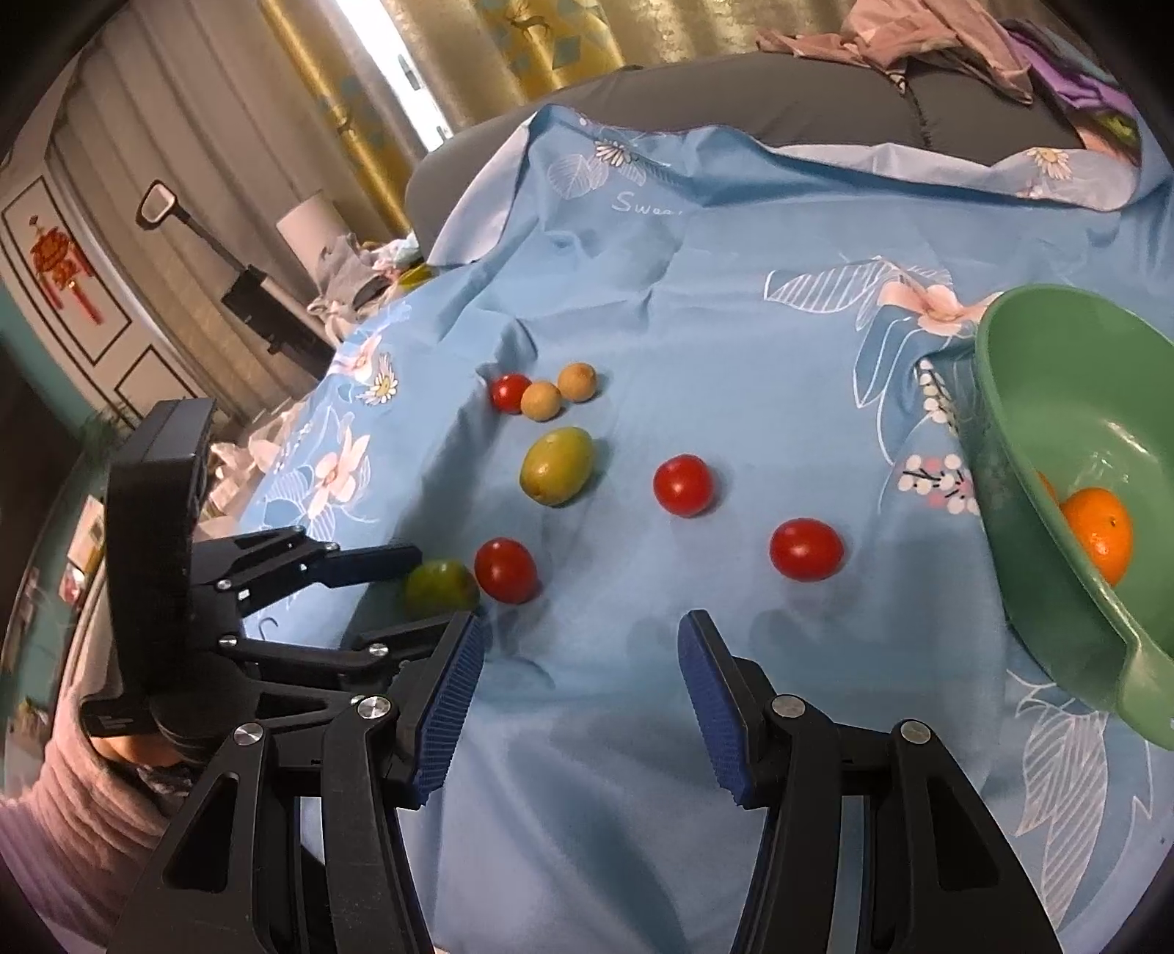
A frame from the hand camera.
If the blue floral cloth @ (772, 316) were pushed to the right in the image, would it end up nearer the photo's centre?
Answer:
no
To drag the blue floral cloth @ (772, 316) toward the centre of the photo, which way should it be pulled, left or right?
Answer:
left
